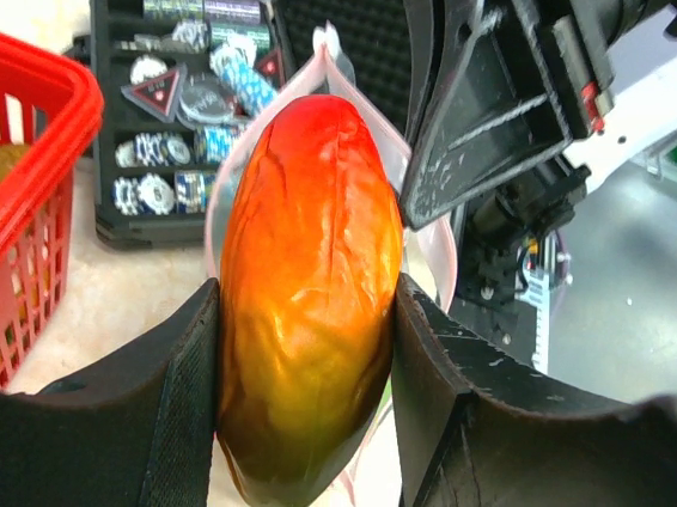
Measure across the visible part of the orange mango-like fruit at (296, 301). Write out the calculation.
Actual size ≈ 4.2 cm
Opposite edges: (220, 293), (391, 311)
Size in pixels = sqrt((391 - 220)^2 + (311 - 293)^2) = 172 px
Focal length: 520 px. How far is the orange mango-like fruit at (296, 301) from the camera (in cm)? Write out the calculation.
Distance = focal length * actual size / size in pixels = 520 * 4.2 / 172 = 12.7 cm
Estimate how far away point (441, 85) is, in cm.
21.3
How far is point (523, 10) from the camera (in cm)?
20.8
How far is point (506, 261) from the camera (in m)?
0.59
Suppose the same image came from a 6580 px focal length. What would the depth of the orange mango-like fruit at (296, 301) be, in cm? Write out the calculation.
Distance = focal length * actual size / size in pixels = 6580 * 4.2 / 172 = 160.7 cm
